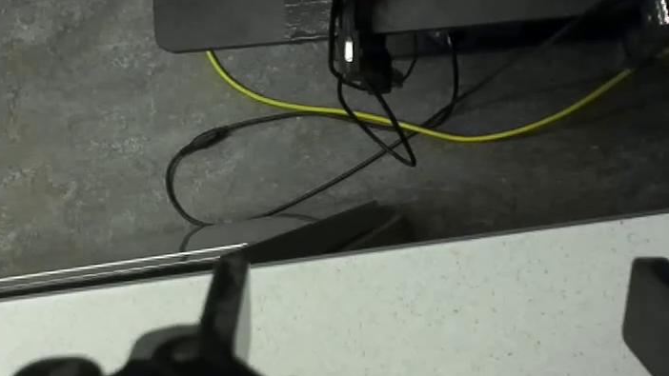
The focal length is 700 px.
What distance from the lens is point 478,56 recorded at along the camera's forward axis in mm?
1423

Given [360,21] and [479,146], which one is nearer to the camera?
[360,21]

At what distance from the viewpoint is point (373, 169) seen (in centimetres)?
150.7

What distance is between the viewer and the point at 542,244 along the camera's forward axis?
49.2cm

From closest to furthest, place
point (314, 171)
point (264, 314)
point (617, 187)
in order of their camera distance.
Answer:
point (264, 314) → point (617, 187) → point (314, 171)

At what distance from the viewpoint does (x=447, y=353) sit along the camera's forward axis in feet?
1.686

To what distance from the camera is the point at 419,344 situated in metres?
0.519

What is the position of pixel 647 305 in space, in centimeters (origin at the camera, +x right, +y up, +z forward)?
(6.6, -2.5, 15.2)

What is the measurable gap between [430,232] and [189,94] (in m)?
0.628

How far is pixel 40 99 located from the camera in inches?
67.21

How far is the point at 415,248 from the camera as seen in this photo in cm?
51.8

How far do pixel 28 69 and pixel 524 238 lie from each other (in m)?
1.547

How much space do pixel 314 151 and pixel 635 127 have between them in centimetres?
63.7

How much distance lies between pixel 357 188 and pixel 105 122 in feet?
2.094

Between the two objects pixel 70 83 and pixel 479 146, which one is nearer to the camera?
pixel 479 146

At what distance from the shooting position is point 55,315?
0.608 meters

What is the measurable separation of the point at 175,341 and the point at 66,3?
1.746m

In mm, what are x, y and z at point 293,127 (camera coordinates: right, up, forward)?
(-90, 134, 1532)

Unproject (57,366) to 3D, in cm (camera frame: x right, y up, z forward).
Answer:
(-4.3, -2.8, 10.6)

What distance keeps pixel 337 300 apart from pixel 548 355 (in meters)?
0.155

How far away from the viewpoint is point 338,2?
0.608 meters

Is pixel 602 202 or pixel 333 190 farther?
pixel 333 190

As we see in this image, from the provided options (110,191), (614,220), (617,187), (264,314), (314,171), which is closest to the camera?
(614,220)
